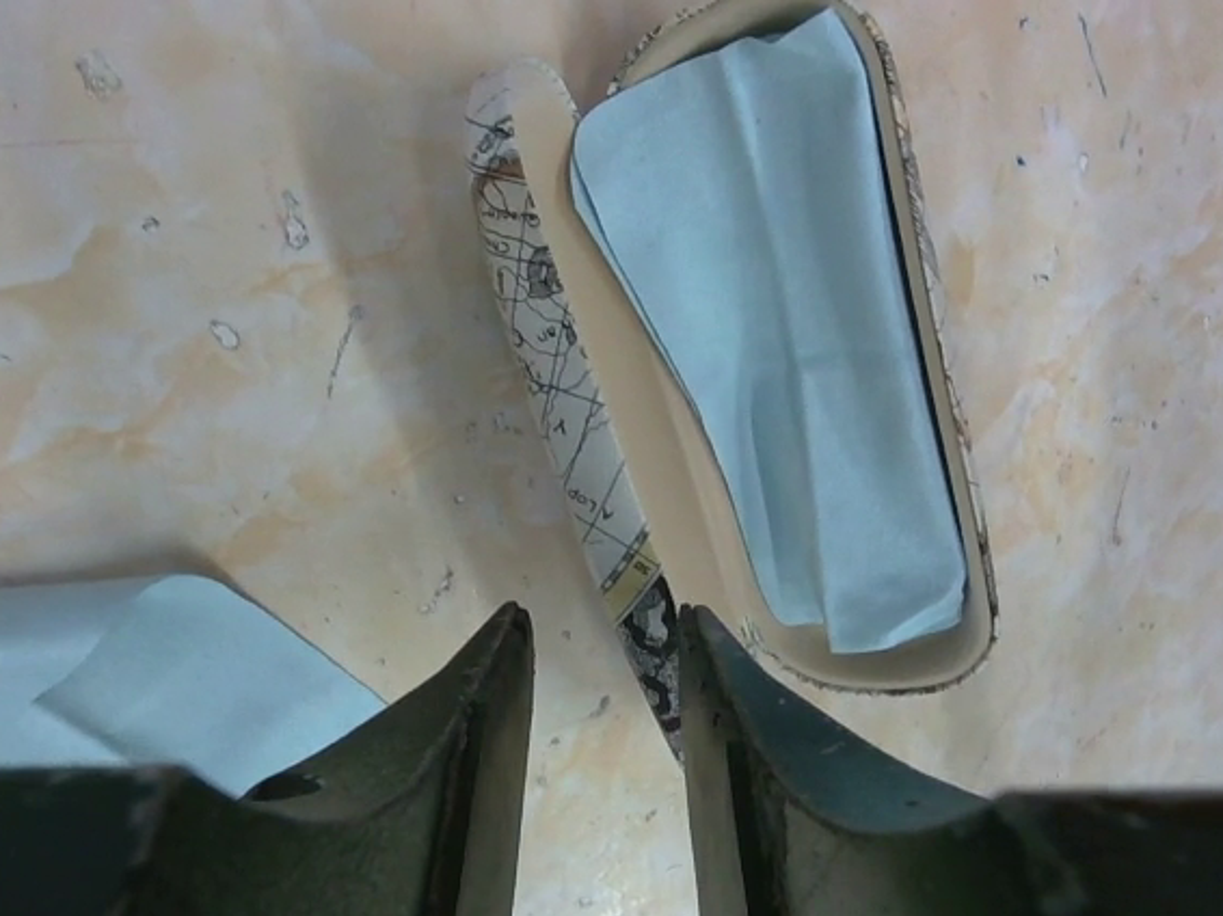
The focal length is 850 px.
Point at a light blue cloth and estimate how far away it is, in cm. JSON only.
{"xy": [727, 182], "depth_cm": 17.5}
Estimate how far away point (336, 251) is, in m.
0.167
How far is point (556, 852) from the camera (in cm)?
21.7
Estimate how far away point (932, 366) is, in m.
0.178
